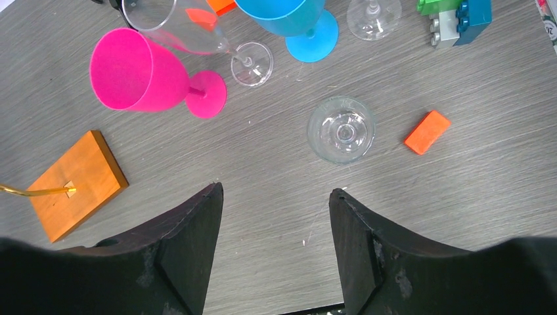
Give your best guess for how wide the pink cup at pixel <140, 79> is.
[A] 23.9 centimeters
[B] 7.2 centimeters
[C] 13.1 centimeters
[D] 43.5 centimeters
[B]
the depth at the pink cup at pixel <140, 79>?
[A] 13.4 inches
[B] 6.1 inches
[A]
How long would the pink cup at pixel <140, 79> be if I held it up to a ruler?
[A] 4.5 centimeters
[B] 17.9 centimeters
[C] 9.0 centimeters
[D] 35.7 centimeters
[B]
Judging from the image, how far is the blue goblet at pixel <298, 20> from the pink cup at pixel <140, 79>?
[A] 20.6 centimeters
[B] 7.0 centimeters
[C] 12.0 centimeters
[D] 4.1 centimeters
[A]
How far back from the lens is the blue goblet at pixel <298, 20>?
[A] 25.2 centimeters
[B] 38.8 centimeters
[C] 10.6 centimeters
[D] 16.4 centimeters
[A]
